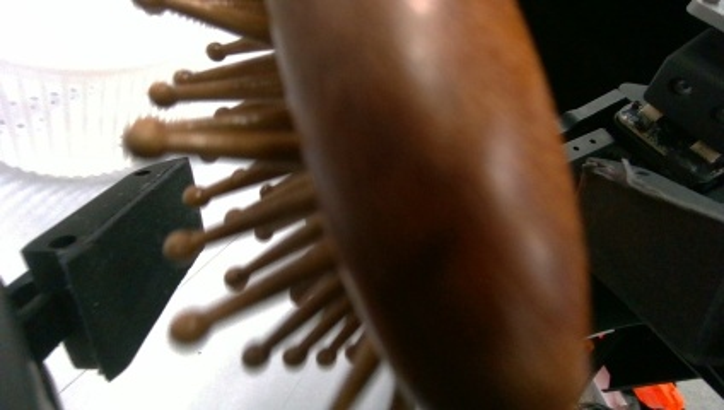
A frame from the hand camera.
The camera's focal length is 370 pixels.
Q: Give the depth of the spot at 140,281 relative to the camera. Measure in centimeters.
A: 7.9 cm
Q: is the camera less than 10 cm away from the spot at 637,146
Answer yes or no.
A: No
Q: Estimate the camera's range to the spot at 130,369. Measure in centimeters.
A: 18.7 cm
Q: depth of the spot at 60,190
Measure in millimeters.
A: 216 mm
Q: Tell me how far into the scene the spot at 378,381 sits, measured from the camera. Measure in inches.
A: 10.1 in
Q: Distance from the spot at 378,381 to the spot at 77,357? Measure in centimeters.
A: 22.0 cm
